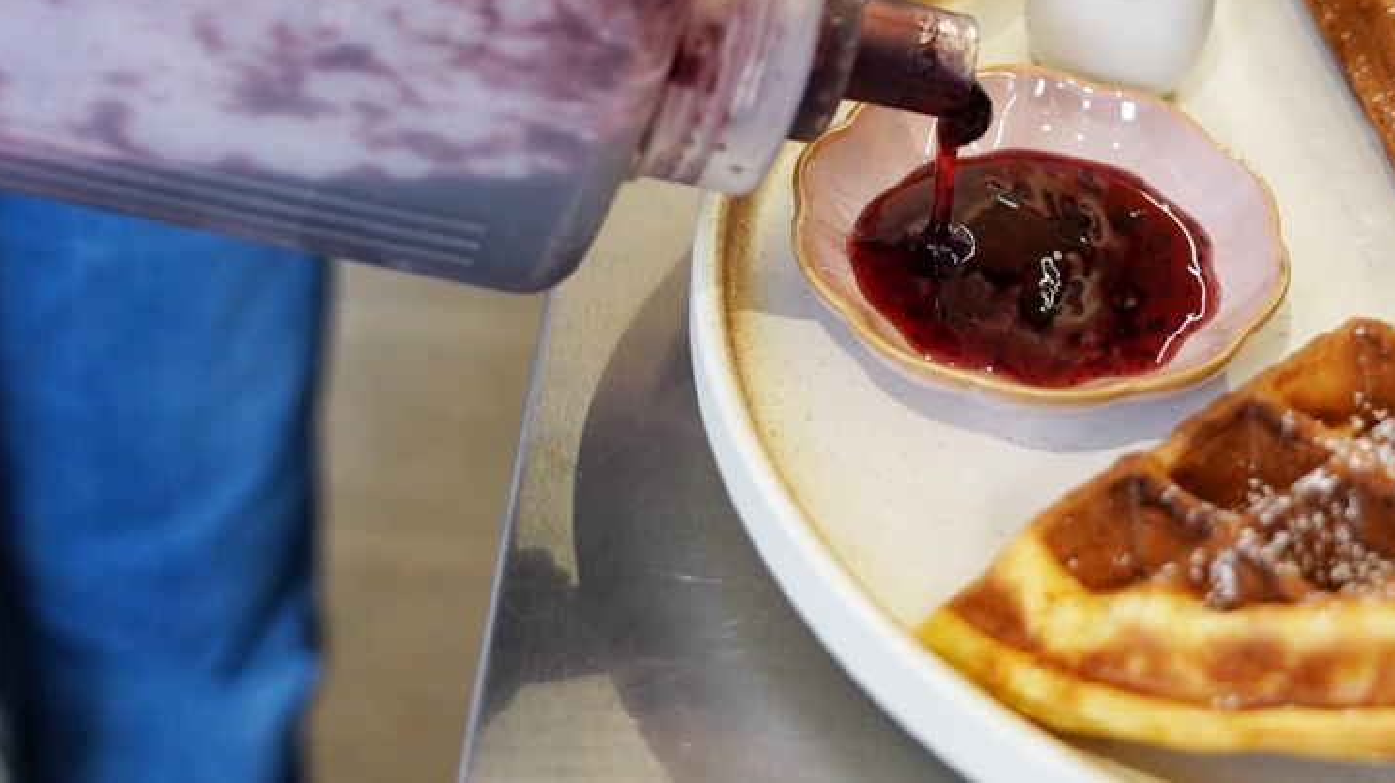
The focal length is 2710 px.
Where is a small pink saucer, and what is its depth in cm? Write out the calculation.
Pixel: (1078, 138)
Edge pixels: (796, 198), (1279, 236)
Size in the image = √((1279 − 796)² + (236 − 198)²) = 484 px
Physical size ≈ 9.0 cm
Depth = focal length × physical size / size in the image = 2710 × 9.0 / 484 = 50.4 cm
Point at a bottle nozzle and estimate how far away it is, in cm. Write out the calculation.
Pixel: (921, 64)
Edge pixels: (861, 12), (989, 124)
Size in the image = √((989 − 861)² + (124 − 12)²) = 170 px
Physical size ≈ 2.8 cm
Depth = focal length × physical size / size in the image = 2710 × 2.8 / 170 = 44.6 cm
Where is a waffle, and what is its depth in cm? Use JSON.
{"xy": [1380, 573], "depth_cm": 42.0}
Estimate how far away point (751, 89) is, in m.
0.41
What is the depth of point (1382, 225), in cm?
52.0
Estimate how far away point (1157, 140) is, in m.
0.52
